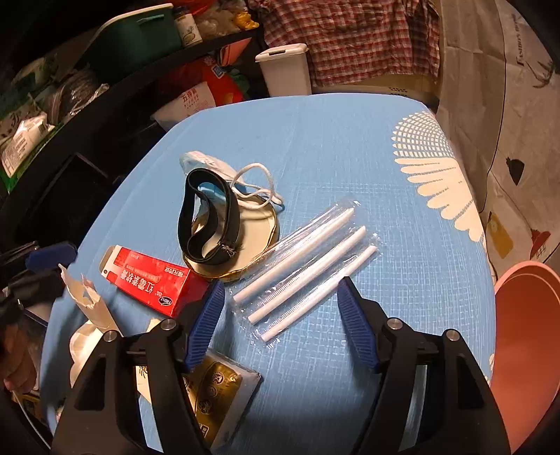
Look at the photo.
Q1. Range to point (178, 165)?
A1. Its depth is about 10.1 in.

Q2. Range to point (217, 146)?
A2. Its depth is about 10.2 in.

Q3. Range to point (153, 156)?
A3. Its depth is about 12.1 in.

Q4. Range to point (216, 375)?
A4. Its depth is about 3.2 in.

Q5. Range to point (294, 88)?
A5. Its depth is about 29.6 in.

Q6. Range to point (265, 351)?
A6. Its depth is about 4.4 in.

